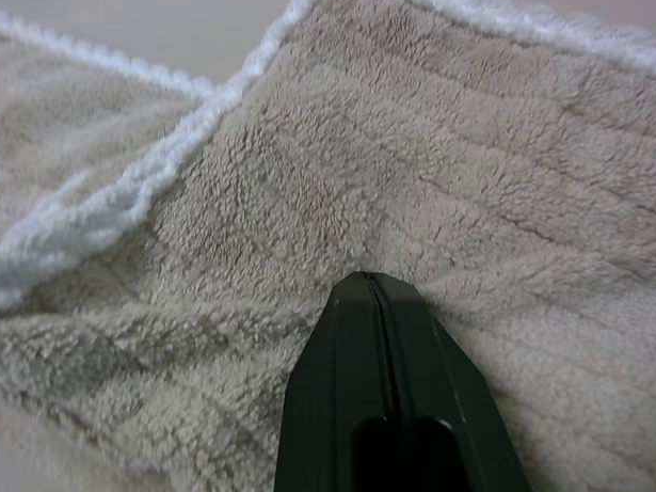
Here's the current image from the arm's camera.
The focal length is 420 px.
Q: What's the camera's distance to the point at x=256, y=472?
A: 70 mm
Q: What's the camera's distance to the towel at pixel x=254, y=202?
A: 93 mm
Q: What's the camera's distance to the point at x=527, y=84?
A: 97 mm
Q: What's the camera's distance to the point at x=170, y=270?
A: 86 mm
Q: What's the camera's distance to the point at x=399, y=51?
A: 105 mm
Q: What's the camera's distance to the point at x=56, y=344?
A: 73 mm
